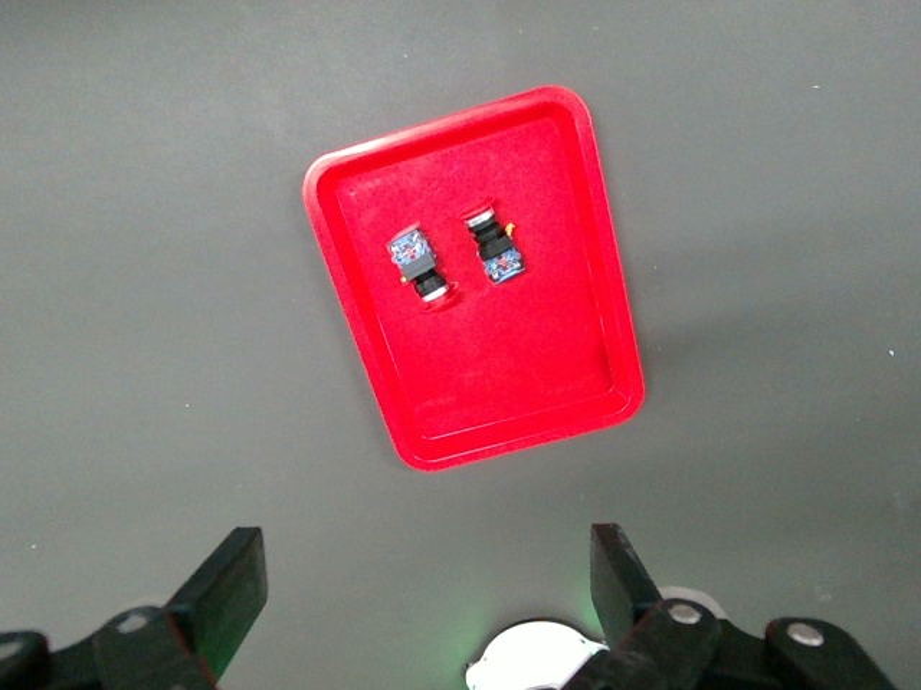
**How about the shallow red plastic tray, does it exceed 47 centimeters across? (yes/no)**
no

